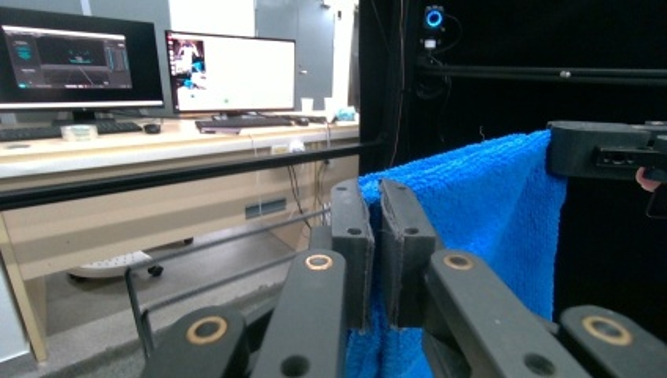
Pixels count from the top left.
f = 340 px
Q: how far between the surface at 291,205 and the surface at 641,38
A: About 134.5 cm.
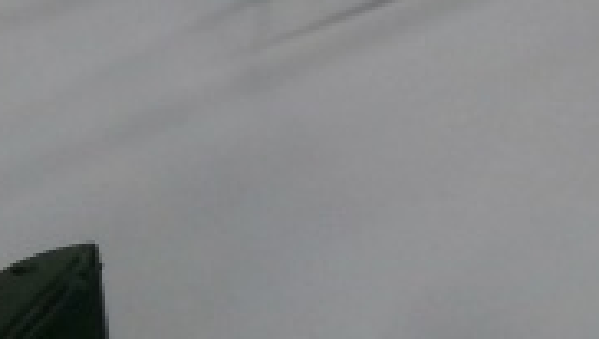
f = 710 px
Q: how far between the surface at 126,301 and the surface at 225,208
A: About 3.3 cm.
